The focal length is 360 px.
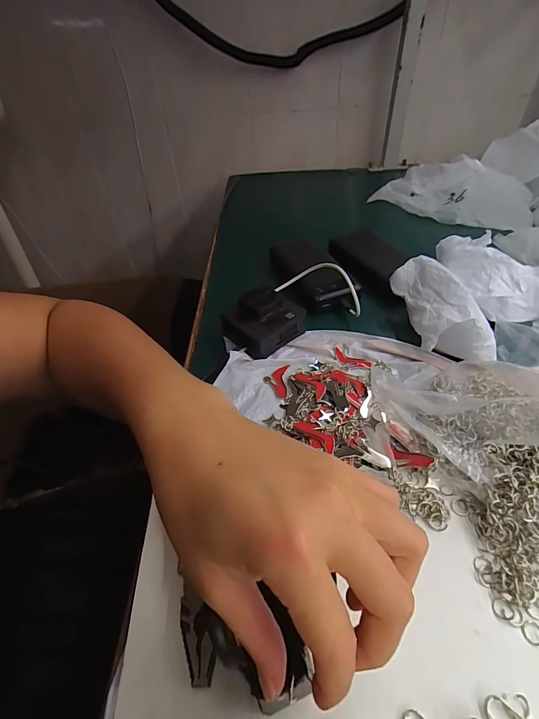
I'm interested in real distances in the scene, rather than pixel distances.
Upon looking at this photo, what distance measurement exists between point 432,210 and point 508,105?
18.42 inches

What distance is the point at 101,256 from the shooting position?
117.8cm

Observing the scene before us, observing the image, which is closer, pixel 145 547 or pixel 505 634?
pixel 505 634

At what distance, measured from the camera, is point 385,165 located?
809 millimetres

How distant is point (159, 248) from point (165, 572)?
1032mm

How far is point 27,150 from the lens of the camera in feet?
2.92

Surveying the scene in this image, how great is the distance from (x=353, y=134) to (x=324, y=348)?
2.480 ft

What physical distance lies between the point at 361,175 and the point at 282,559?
88.3 centimetres

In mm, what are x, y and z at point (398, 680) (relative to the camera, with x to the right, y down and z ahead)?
(76, 189, 212)

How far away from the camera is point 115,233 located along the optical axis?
3.662 feet

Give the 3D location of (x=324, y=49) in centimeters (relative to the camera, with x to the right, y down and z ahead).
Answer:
(12.3, -68.9, 80.2)

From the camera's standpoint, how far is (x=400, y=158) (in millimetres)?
812

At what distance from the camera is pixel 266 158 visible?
967 millimetres

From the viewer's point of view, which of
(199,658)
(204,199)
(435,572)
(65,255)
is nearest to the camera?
(199,658)

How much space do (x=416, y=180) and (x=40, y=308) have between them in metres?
0.67

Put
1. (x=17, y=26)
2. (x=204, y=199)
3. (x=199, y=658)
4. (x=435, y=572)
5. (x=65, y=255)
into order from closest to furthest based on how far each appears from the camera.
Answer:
(x=199, y=658) → (x=435, y=572) → (x=17, y=26) → (x=204, y=199) → (x=65, y=255)

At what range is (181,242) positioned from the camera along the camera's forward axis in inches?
43.27

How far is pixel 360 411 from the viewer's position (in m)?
0.34

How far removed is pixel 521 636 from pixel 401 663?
78 millimetres

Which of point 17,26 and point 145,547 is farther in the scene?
point 17,26

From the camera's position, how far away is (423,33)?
0.66m

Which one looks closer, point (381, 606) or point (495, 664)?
point (381, 606)

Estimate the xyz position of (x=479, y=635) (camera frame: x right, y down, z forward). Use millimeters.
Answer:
(132, 173, 227)
